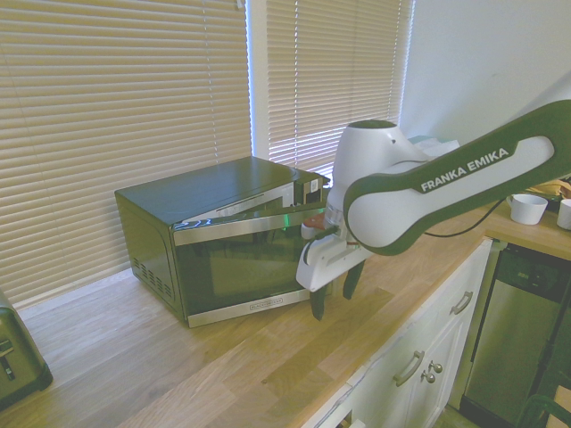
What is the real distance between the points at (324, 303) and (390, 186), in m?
0.30
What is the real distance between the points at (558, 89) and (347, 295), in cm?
47.7
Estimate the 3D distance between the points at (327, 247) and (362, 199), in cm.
14.6
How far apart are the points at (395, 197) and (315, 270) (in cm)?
19.6
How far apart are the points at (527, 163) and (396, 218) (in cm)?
12.8
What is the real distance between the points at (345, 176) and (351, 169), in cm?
1.5
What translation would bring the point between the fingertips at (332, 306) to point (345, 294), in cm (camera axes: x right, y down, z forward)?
2.9, -1.7, 2.2
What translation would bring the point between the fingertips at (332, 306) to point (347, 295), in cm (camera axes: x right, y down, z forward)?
3.2, -1.6, 1.9
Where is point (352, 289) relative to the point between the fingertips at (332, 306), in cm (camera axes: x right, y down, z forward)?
4.0, -3.1, 0.6
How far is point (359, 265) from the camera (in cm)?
65.1
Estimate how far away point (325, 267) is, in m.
0.55
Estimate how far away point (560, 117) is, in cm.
29.7
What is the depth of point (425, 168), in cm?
36.7
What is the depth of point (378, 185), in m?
0.40
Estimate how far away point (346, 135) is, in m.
0.50
